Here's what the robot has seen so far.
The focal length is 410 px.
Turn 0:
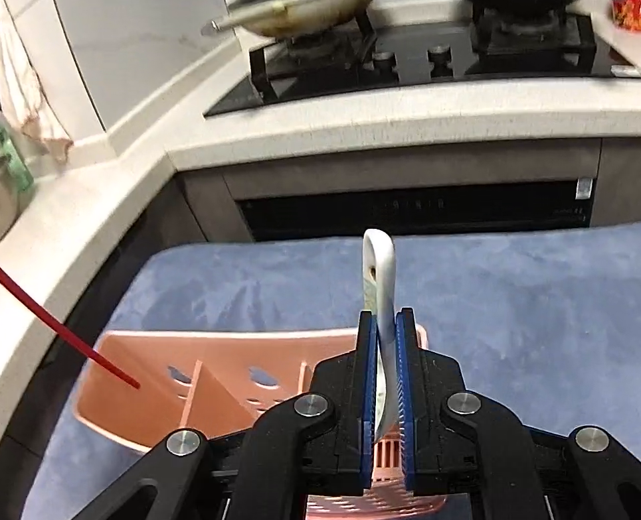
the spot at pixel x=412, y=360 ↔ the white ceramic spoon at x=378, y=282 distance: 2.4 cm
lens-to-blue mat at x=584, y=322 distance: 28.7 cm
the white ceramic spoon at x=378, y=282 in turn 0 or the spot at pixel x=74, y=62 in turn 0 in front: the white ceramic spoon at x=378, y=282 in turn 0
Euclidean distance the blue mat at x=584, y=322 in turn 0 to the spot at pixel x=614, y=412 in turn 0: 8.6 cm
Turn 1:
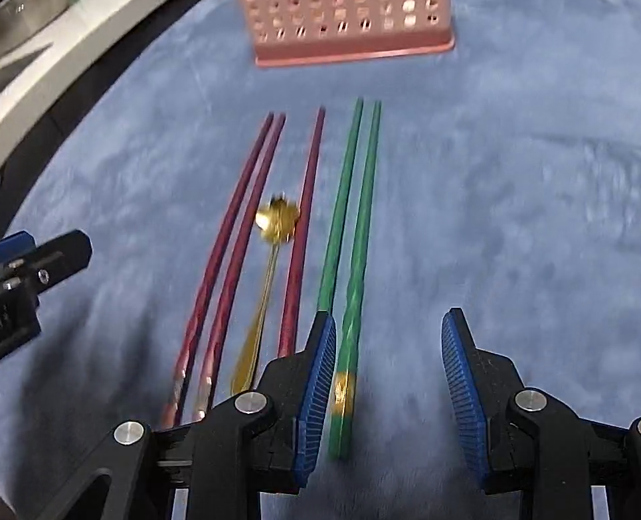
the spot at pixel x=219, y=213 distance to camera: 26.4 cm
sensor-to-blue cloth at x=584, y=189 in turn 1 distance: 20.6 cm
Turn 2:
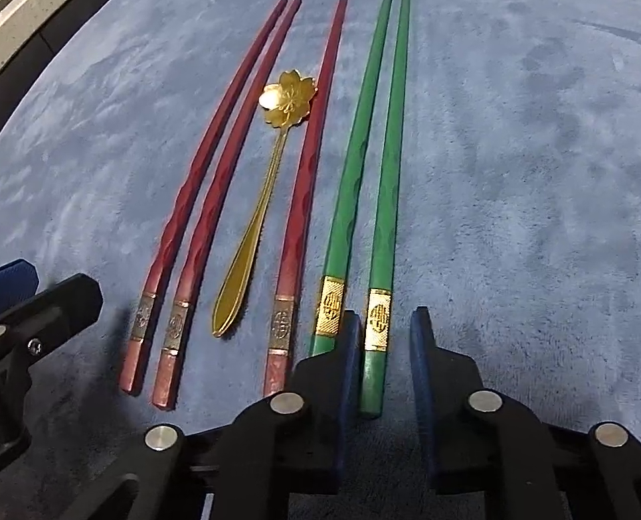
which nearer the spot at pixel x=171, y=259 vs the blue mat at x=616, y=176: the blue mat at x=616, y=176
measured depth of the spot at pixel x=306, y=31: 20.9 cm
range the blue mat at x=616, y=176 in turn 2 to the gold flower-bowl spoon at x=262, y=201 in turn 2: 14.0 cm
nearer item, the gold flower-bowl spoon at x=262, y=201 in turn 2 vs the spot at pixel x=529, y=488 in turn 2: the spot at pixel x=529, y=488 in turn 2
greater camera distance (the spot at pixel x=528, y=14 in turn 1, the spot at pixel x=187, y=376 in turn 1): the spot at pixel x=528, y=14 in turn 1
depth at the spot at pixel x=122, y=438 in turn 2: 13.4 cm
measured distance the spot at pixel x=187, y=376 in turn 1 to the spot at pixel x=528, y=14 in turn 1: 43.6 cm
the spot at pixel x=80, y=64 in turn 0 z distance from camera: 58.9 cm
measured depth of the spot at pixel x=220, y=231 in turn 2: 16.1 cm
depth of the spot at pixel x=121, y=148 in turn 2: 20.5 cm
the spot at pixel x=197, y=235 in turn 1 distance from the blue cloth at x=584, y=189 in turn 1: 24.3 cm
